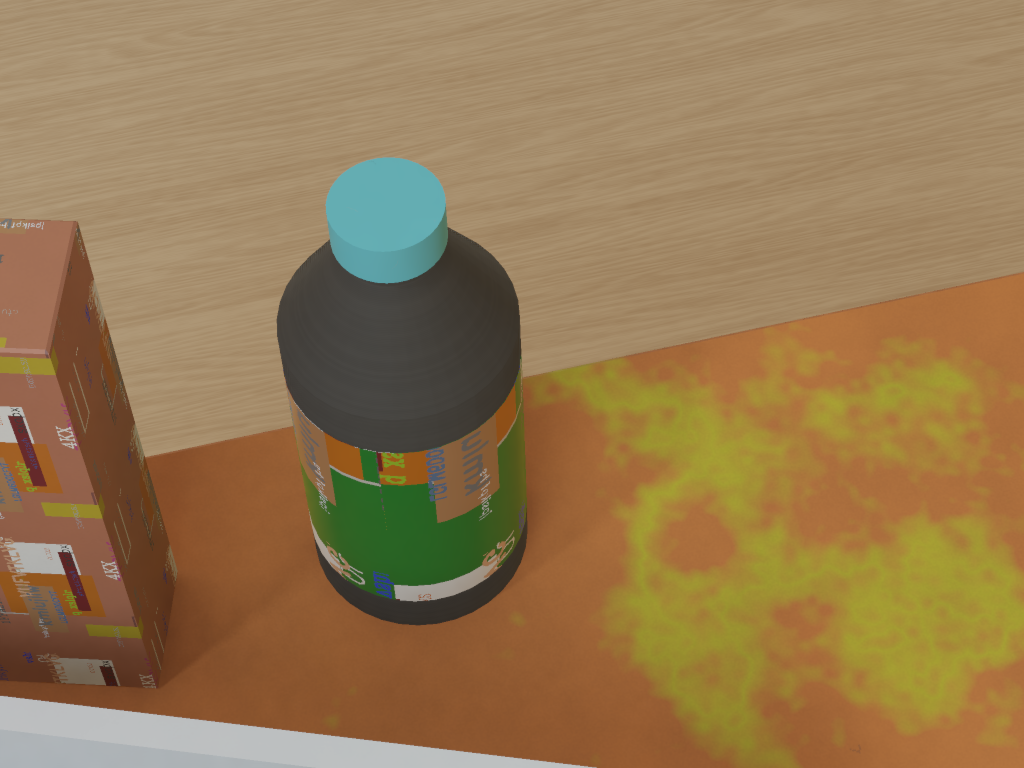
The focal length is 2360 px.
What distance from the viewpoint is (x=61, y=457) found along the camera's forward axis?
0.588 metres

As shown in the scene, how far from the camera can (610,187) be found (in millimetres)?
1607

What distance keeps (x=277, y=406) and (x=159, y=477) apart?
77.9cm

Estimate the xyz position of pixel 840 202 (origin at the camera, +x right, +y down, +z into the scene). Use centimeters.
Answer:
(22.2, -12.3, 159.5)

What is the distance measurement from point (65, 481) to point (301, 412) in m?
0.069

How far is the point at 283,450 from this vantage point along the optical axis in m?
0.739

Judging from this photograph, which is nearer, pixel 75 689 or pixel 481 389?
pixel 481 389

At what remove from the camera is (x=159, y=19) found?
1.704 m

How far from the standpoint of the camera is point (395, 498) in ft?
2.111

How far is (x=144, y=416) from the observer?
1511 mm

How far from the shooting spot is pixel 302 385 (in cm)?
61.8

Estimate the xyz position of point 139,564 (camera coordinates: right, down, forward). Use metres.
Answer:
(-0.104, 0.050, 0.660)

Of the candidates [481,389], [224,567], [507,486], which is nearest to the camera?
[481,389]

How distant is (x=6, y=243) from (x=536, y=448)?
8.66 inches

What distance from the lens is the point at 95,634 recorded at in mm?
667

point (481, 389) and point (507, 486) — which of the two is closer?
point (481, 389)

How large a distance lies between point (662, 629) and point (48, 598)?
0.180m

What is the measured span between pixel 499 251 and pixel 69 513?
98.1 cm

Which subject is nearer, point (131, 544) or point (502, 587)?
point (131, 544)

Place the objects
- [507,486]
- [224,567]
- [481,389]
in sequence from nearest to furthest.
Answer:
[481,389], [507,486], [224,567]

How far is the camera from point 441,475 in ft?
2.088

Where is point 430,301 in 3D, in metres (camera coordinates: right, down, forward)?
(-0.021, -0.021, 0.600)

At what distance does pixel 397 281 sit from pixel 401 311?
11 mm
